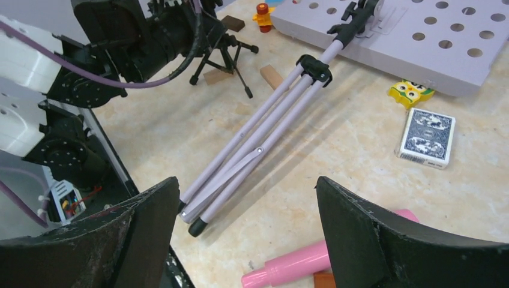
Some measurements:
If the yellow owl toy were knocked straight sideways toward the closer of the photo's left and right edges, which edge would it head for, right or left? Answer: Right.
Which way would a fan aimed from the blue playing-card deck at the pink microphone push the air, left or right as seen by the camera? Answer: Left.
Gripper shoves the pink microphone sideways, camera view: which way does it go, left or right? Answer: Right.
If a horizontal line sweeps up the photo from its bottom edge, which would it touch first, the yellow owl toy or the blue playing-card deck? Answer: The blue playing-card deck.
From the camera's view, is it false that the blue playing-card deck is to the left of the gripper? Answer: Yes.
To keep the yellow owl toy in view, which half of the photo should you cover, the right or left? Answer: Left.
